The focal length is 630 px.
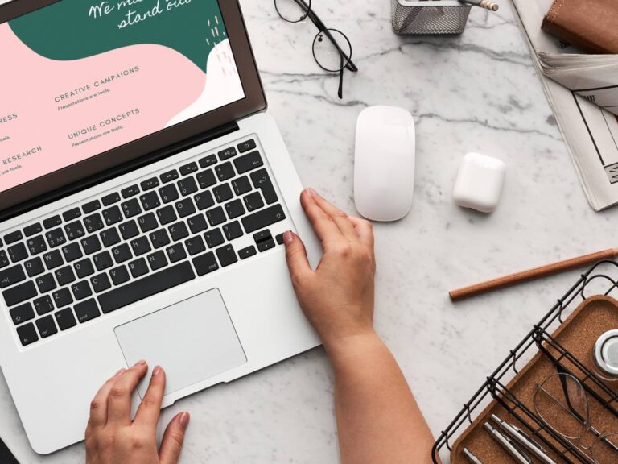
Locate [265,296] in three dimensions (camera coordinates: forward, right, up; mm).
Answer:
(838, -57, -86)

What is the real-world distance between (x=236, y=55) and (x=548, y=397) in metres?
0.55

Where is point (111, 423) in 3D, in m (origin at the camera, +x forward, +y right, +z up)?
(0.81, -0.25, -0.25)

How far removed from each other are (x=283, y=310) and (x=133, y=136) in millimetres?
302

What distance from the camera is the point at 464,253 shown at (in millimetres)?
898

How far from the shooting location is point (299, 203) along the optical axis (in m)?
0.85

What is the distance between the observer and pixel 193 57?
2.60 ft

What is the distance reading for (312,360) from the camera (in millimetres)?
866

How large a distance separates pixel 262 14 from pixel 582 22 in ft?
1.47

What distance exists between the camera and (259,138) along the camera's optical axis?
2.82 ft

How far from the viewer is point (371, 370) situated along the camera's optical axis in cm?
82

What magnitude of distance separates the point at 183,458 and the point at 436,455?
34 cm

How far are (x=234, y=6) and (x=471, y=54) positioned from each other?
38 centimetres

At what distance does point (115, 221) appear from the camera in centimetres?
84

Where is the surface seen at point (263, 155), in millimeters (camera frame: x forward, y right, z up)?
(856, -62, 104)

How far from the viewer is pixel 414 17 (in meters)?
0.89

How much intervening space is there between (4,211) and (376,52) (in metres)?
0.57

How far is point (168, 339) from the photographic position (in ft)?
2.74
